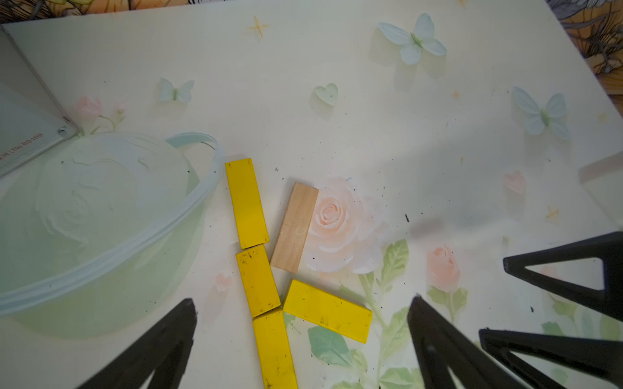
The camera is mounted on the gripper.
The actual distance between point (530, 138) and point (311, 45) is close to 35.3 centimeters.
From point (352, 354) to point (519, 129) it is 38.5 centimeters.
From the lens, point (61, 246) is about 21.4 centimeters away.
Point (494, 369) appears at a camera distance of 6.2 centimeters.
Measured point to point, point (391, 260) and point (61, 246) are 34.2 centimeters apart.
